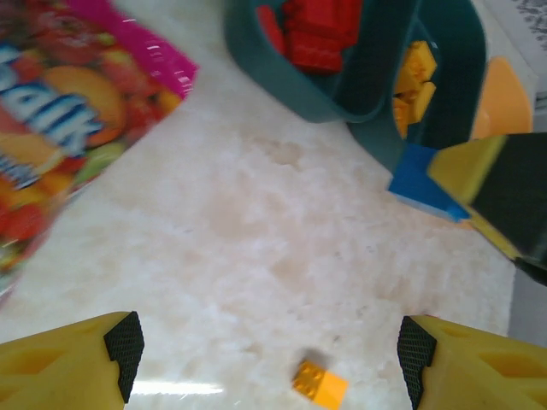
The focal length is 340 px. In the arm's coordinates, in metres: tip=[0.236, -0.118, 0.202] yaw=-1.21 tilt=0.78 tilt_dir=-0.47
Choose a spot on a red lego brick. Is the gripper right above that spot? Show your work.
Red lego brick: pixel (316, 55)
Spot straight below the gripper: (117, 261)
Error right in the image ≈ 0.172 m
Error up in the image ≈ 0.195 m
Image right, in the arm's axes = (cos(yaw), sin(yaw)) = (cos(-1.21), sin(-1.21)) = (0.353, -0.936)
Image up, in the arm's axes = (-sin(yaw), cos(yaw)) = (0.936, 0.353)
Move = error right × image right + error up × image up = 0.172 × (0.353, -0.936) + 0.195 × (0.936, 0.353) = (0.243, -0.092) m
Goal = tip + move = (0.236, -0.118) + (0.243, -0.092) = (0.479, -0.210) m
Distance to move = √(0.243² + (-0.092)²) = 0.260 m
Lined up (within 0.02 m)? 0.260 ≥ 0.02, so no
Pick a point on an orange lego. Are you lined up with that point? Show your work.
Orange lego: pixel (323, 388)
Spot straight below the gripper: (117, 261)
Error right in the image ≈ 0.179 m
Error up in the image ≈ -0.129 m
Image right, in the arm's axes = (cos(yaw), sin(yaw)) = (cos(-1.21), sin(-1.21)) = (0.353, -0.936)
Image up, in the arm's axes = (-sin(yaw), cos(yaw)) = (0.936, 0.353)
Move = error right × image right + error up × image up = 0.179 × (0.353, -0.936) + (-0.129) × (0.936, 0.353) = (-0.058, -0.213) m
Goal = tip + move = (0.236, -0.118) + (-0.058, -0.213) = (0.178, -0.331) m
Distance to move = √((-0.058)² + (-0.213)²) = 0.221 m
Lined up (within 0.02 m)? 0.221 ≥ 0.02, so no
